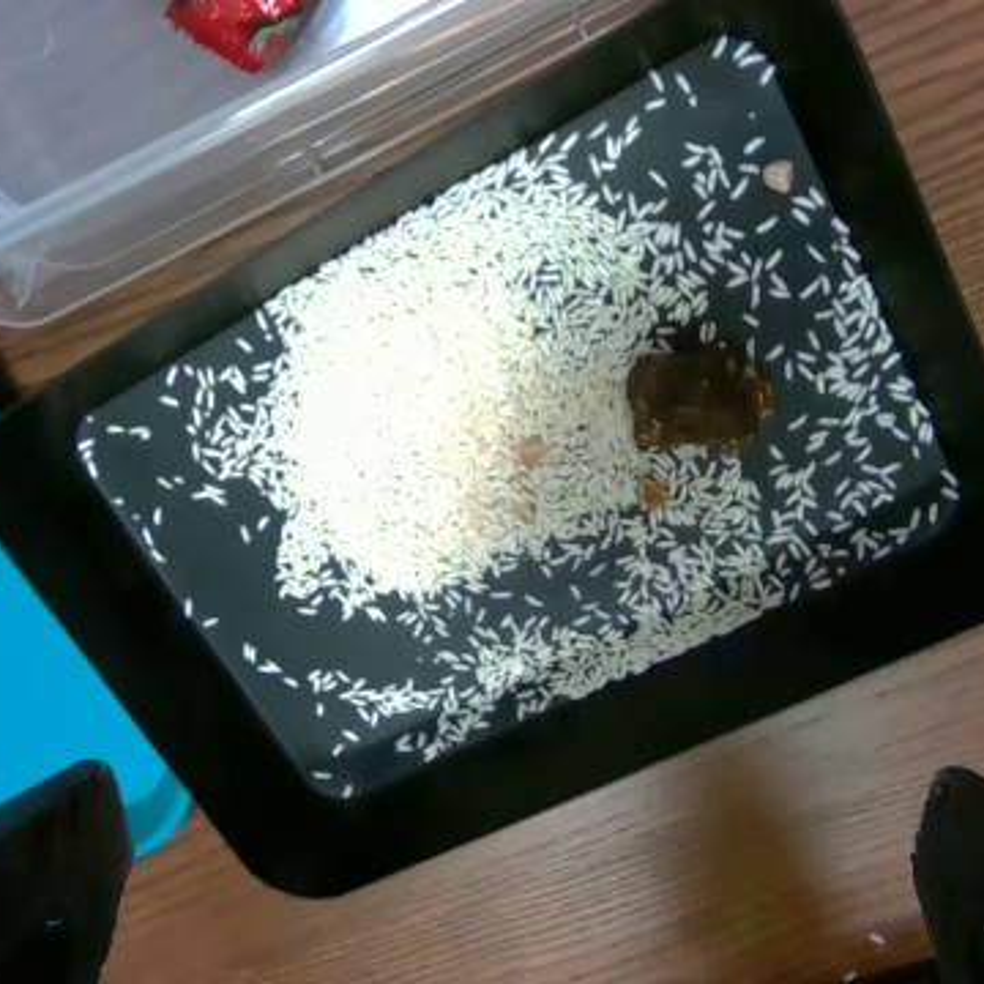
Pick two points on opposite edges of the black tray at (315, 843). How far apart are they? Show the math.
Real size ≈ 19.8 cm
Opposite edges: (375, 180), (631, 770)
Size in the image = √((631 - 375)² + (770 - 180)²) = 643 px
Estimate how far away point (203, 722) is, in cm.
30.1
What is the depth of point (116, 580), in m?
0.30
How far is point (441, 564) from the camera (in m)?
0.30
